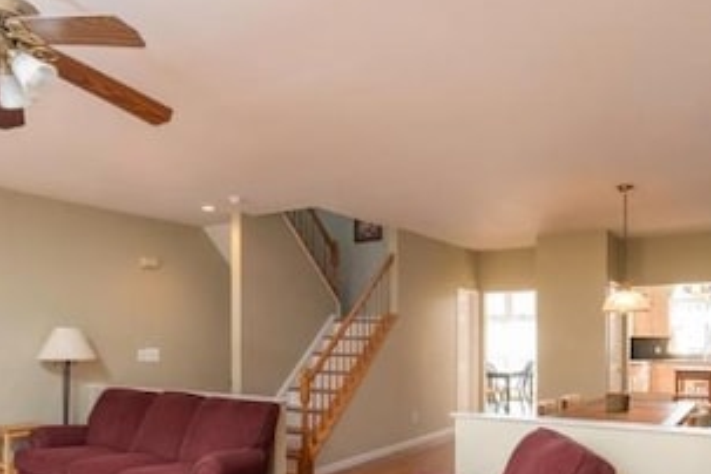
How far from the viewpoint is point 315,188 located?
5.10 meters

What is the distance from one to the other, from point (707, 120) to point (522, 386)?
6.66 m

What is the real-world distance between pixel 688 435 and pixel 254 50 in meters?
2.73

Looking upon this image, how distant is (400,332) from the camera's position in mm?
6876

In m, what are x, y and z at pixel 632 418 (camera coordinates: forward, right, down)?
(3.90, 1.74, 1.16)

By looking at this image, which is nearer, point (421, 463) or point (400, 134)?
point (400, 134)

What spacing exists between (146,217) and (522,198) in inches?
141

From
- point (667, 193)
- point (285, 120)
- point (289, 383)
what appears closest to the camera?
point (285, 120)

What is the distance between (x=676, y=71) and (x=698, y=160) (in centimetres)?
165

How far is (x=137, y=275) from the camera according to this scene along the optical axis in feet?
20.1

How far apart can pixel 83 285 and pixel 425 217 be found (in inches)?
130

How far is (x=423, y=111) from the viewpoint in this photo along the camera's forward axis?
3.50m

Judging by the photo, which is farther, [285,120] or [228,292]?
[228,292]

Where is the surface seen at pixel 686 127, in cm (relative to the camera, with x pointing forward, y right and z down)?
(380, 189, -59)

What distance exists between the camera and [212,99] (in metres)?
3.32

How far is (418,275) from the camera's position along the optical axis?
23.9 ft

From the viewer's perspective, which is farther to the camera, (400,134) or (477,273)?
(477,273)

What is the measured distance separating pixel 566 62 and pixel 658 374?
328 inches

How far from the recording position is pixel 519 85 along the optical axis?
10.4ft

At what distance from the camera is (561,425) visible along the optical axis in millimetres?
3426

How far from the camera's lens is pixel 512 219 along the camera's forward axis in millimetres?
6400

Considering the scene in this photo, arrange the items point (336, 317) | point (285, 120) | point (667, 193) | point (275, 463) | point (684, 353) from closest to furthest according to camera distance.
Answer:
point (285, 120)
point (275, 463)
point (667, 193)
point (336, 317)
point (684, 353)

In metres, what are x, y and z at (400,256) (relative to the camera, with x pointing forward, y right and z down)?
(6.95, 0.48, 0.26)
